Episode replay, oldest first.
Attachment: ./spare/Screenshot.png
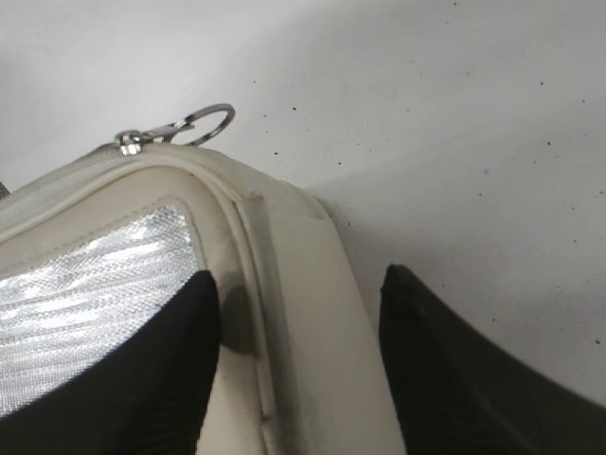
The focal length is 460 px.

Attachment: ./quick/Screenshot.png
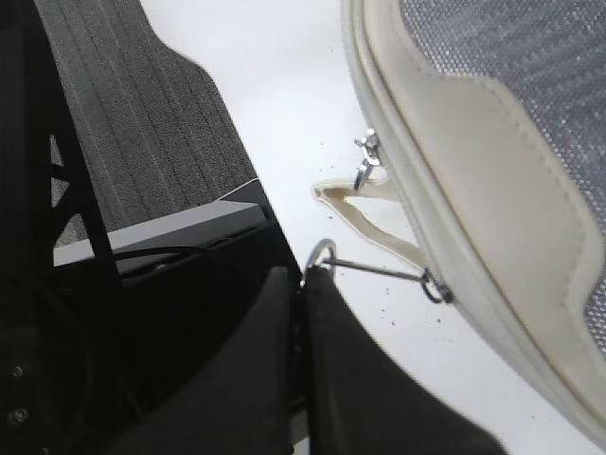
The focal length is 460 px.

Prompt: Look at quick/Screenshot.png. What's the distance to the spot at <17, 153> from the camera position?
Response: 304mm

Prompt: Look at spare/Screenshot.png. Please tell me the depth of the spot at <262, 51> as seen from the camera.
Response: 273mm

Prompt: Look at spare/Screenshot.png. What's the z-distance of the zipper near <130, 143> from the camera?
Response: 136mm

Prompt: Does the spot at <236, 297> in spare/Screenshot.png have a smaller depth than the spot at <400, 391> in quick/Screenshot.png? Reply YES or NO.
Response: NO

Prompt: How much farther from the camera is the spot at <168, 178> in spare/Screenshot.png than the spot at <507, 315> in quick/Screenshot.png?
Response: 26mm

